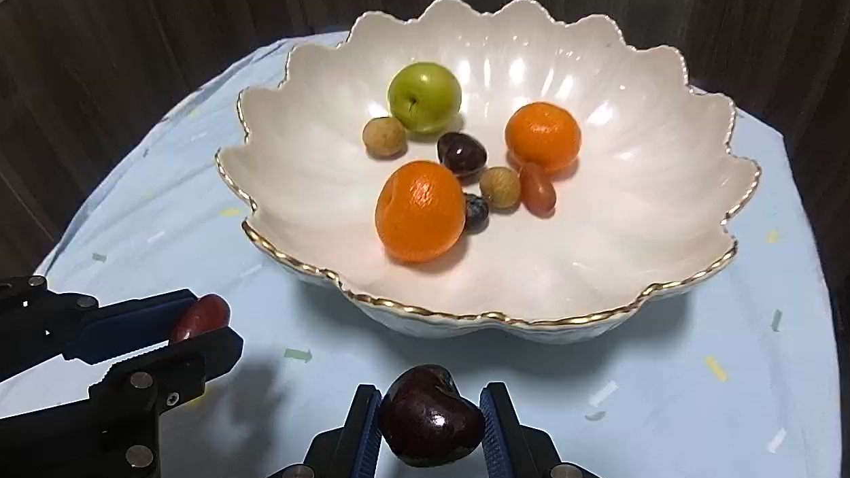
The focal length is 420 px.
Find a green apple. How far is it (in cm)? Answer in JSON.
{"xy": [425, 92], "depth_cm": 23.9}
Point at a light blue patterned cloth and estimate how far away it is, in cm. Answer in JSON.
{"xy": [712, 394], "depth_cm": 16.0}
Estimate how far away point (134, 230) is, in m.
0.25
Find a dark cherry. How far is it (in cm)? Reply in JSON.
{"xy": [432, 428], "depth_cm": 10.5}
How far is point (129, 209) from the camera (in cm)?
26.2
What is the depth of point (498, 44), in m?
0.28
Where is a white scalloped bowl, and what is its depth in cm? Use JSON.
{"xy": [655, 185], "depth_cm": 21.6}
